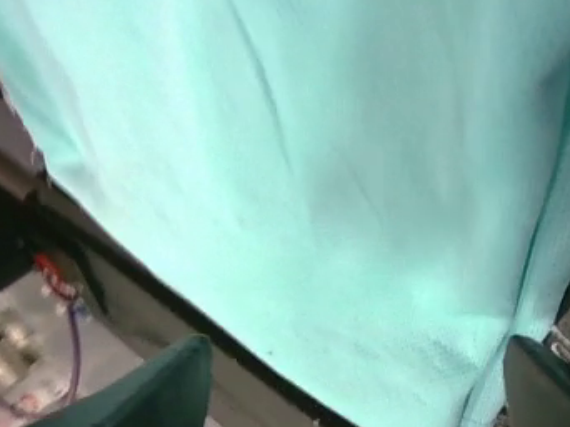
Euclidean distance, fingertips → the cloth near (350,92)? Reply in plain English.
roughly 2.2 inches
